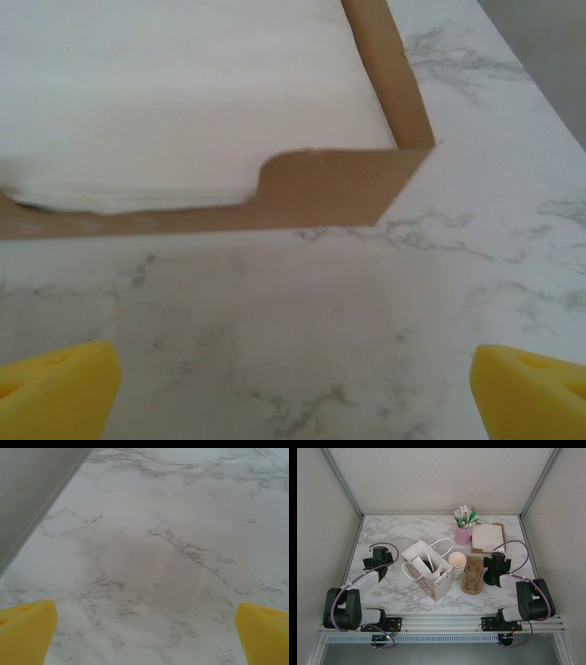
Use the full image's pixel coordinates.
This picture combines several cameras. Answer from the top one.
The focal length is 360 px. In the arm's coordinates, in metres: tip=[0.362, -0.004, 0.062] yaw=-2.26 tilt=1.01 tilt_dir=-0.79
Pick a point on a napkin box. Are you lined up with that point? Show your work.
Napkin box: pixel (320, 183)
Spot straight below the gripper: (274, 385)
Gap right in the image ~ 0.011 m
Gap up in the image ~ 0.066 m
Image right, in the arm's axes = (cos(yaw), sin(yaw)) = (cos(-2.26), sin(-2.26)) = (-0.636, -0.772)
Image up, in the arm's axes = (-sin(yaw), cos(yaw)) = (0.772, -0.636)
Move = gap right * image right + gap up * image up = 0.011 * (-0.636, -0.772) + 0.066 * (0.772, -0.636) = (0.044, -0.050) m
Goal = tip + move = (0.362, -0.004) + (0.044, -0.050) = (0.406, -0.054) m
Length of the move = sqrt(0.044**2 + (-0.050)**2) = 0.067 m
Lined up (within 0.02 m)? 0.067 >= 0.02, so no
